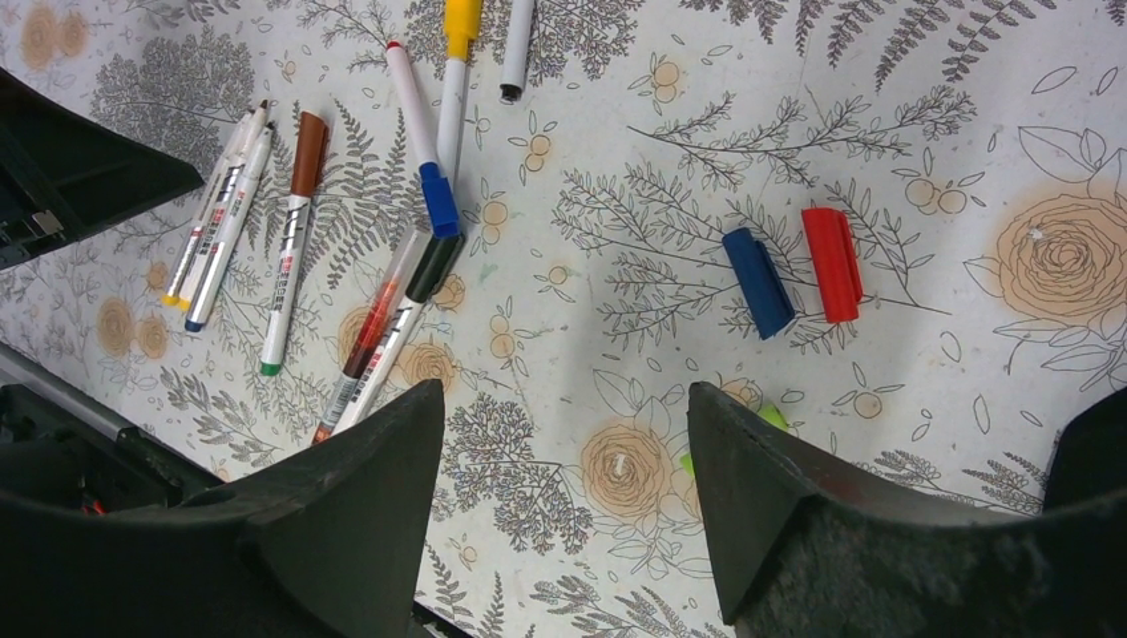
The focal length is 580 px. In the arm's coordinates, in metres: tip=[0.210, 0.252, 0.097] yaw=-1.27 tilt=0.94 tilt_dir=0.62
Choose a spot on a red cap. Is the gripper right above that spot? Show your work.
Red cap: pixel (823, 219)
Where the gripper would land: (660, 365)
Error right in the image ~ 0.062 m
Error up in the image ~ 0.054 m
Image right, in the arm's axes = (cos(yaw), sin(yaw)) = (cos(-1.27), sin(-1.27)) = (0.296, -0.955)
Image up, in the arm's axes = (-sin(yaw), cos(yaw)) = (0.955, 0.296)
Move = error right * image right + error up * image up = 0.062 * (0.296, -0.955) + 0.054 * (0.955, 0.296) = (0.070, -0.043) m
Goal = tip + move = (0.210, 0.252) + (0.070, -0.043) = (0.280, 0.209) m
Length of the move = sqrt(0.070**2 + (-0.043)**2) = 0.082 m
Lined up (within 0.02 m)? 0.082 >= 0.02, so no
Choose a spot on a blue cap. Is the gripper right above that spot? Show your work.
Blue cap: pixel (760, 285)
Where the gripper would land: (660, 365)
Error right in the image ~ 0.041 m
Error up in the image ~ 0.031 m
Image right, in the arm's axes = (cos(yaw), sin(yaw)) = (cos(-1.27), sin(-1.27)) = (0.296, -0.955)
Image up, in the arm's axes = (-sin(yaw), cos(yaw)) = (0.955, 0.296)
Move = error right * image right + error up * image up = 0.041 * (0.296, -0.955) + 0.031 * (0.955, 0.296) = (0.042, -0.030) m
Goal = tip + move = (0.210, 0.252) + (0.042, -0.030) = (0.252, 0.222) m
Length of the move = sqrt(0.042**2 + (-0.030)**2) = 0.052 m
Lined up (within 0.02 m)? 0.052 >= 0.02, so no
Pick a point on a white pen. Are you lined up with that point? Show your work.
White pen: pixel (229, 233)
Where the gripper would land: (660, 365)
Error right in the image ~ -0.246 m
Error up in the image ~ 0.069 m
Image right, in the arm's axes = (cos(yaw), sin(yaw)) = (cos(-1.27), sin(-1.27)) = (0.296, -0.955)
Image up, in the arm's axes = (-sin(yaw), cos(yaw)) = (0.955, 0.296)
Move = error right * image right + error up * image up = -0.246 * (0.296, -0.955) + 0.069 * (0.955, 0.296) = (-0.007, 0.255) m
Goal = tip + move = (0.210, 0.252) + (-0.007, 0.255) = (0.203, 0.507) m
Length of the move = sqrt((-0.007)**2 + 0.255**2) = 0.255 m
Lined up (within 0.02 m)? 0.255 >= 0.02, so no
